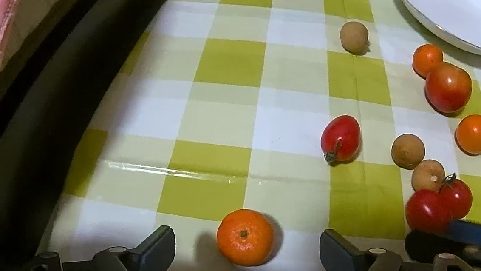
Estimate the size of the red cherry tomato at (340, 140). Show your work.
True size ≈ 3.0 cm
Endpoints: (336, 117), (344, 160)
Size in pixels = √((344 − 336)² + (160 − 117)²) = 44 px
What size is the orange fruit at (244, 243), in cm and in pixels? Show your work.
True size ≈ 3.2 cm
Endpoints: (244, 209), (244, 266)
Size in pixels = 266 − 209 = 57 px
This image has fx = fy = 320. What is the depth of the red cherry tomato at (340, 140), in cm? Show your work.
Depth = focal length × true size / size in pixels = 320 × 3.0 / 44 = 21.8 cm
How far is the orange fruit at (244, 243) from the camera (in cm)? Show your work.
Depth = focal length × true size / size in pixels = 320 × 3.2 / 57 = 18.0 cm
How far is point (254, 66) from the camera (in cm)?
26.2
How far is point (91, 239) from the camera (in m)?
0.190
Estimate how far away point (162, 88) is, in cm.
24.9
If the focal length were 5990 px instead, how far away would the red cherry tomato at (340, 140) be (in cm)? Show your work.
Depth = focal length × true size / size in pixels = 5990 × 3.0 / 44 = 408.4 cm
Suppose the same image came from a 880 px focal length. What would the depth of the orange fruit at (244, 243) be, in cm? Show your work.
Depth = focal length × true size / size in pixels = 880 × 3.2 / 57 = 49.4 cm
